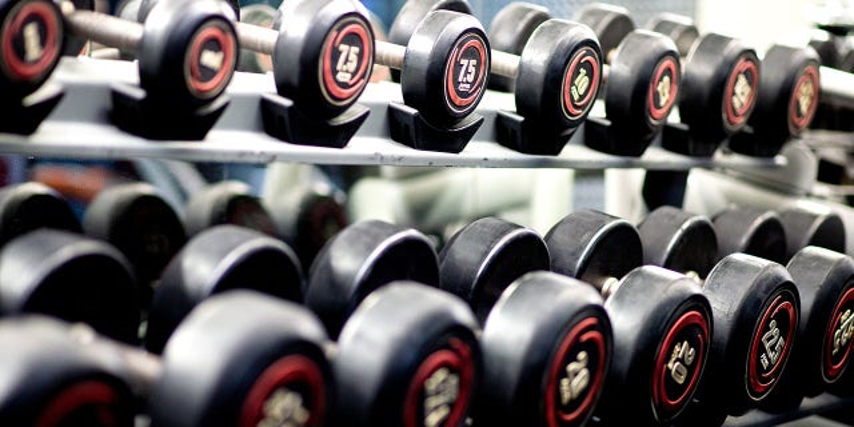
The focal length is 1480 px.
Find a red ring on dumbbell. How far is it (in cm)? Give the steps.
Position in the image: (667, 352)
Edge pixels: (663, 410), (695, 311)
Apparent span = √((695 - 663)² + (410 - 311)²) = 104 px
Physical span ≈ 10.2 cm
Distance = focal length · physical span / apparent span = 1480 · 10.2 / 104 = 145.2 cm
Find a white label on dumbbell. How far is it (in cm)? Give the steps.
Position in the image: (575, 379)
Edge pixels: (565, 404), (585, 351)
Apparent span = √((585 - 565)² + (404 - 351)²) = 57 px
Physical span ≈ 5.3 cm
Distance = focal length · physical span / apparent span = 1480 · 5.3 / 57 = 137.6 cm
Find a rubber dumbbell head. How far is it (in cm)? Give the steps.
Position in the image: (220, 275)
Edge pixels: (151, 304), (288, 247)
Apparent span = √((288 - 151)² + (304 - 247)²) = 148 px
Physical span ≈ 12.9 cm
Distance = focal length · physical span / apparent span = 1480 · 12.9 / 148 = 129.0 cm
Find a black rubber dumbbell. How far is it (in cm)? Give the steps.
Position in the image: (734, 311)
Edge pixels: (681, 210), (766, 396)
Apparent span = √((766 - 681)² + (396 - 210)²) = 205 px
Physical span ≈ 21.5 cm
Distance = focal length · physical span / apparent span = 1480 · 21.5 / 205 = 155.2 cm
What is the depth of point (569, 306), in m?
1.33
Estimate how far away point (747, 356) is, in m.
1.54
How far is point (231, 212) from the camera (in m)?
1.62
